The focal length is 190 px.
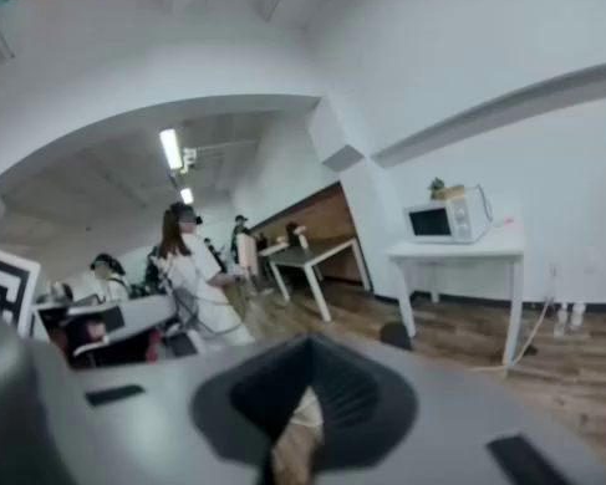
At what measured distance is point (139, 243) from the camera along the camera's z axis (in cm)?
499.7

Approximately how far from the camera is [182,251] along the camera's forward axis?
3.180 feet

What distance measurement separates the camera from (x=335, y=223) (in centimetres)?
253.4

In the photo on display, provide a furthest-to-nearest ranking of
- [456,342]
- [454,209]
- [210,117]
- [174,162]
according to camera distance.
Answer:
1. [174,162]
2. [210,117]
3. [456,342]
4. [454,209]

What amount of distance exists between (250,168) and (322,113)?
9.512 feet

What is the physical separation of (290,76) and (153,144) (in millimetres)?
2890

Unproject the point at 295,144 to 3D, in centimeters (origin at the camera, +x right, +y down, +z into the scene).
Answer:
(-11.0, -135.6, 239.5)

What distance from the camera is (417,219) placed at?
105.0 centimetres

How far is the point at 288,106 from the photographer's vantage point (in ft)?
4.761

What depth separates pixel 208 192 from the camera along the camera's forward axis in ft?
19.714

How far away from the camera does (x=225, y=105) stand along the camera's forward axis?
45.72 inches

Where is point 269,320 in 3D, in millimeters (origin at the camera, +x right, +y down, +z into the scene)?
(-492, 1130, 2561)

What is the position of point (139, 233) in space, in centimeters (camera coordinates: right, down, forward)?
(-537.2, -29.8, 501.4)

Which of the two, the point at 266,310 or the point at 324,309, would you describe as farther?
the point at 266,310

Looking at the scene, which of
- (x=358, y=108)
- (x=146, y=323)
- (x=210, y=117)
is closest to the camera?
(x=146, y=323)

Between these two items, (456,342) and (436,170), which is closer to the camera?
(456,342)

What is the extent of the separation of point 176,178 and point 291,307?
3.495 metres

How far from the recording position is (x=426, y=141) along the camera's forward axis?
45.66 inches

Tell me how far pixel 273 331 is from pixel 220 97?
97.11 inches

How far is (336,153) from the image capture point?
1573 mm

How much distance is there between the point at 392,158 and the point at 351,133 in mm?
427

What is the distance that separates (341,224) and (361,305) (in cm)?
107.0

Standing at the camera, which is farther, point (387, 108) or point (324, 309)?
point (324, 309)
